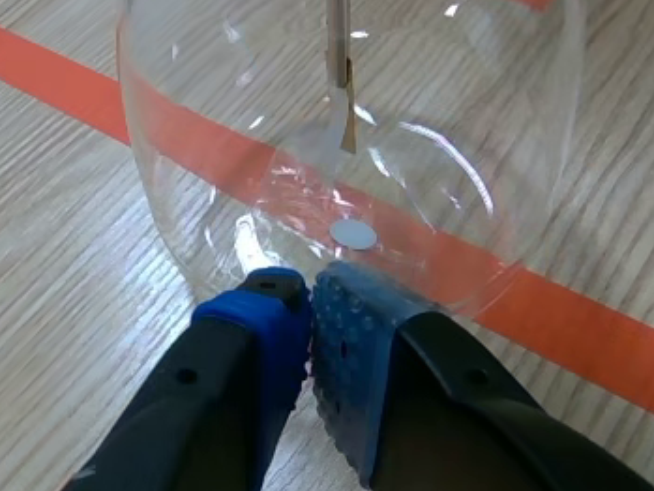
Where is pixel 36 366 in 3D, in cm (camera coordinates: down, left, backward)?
(3.0, 7.2, -17.6)

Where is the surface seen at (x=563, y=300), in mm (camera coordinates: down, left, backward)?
(13, -55, -178)

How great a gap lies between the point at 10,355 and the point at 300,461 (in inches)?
3.12

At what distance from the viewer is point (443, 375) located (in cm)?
9.2

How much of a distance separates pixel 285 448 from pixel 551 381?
0.060 metres

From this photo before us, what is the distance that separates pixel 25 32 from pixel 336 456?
19.4cm

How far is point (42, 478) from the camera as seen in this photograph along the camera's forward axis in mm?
159

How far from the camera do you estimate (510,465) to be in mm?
78

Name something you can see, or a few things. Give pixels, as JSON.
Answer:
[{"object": "glass bulb", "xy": [396, 85]}]

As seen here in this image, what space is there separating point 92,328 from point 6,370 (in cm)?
2.4

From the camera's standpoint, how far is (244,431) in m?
0.102

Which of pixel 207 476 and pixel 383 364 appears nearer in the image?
pixel 207 476

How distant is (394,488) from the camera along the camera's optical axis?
0.355 ft

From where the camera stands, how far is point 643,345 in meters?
0.170

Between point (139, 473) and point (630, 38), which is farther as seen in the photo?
point (630, 38)

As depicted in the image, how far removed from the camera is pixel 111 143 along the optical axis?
0.221 meters

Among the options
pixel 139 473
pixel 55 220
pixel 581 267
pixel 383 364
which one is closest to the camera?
pixel 139 473

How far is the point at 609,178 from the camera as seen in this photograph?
200 millimetres
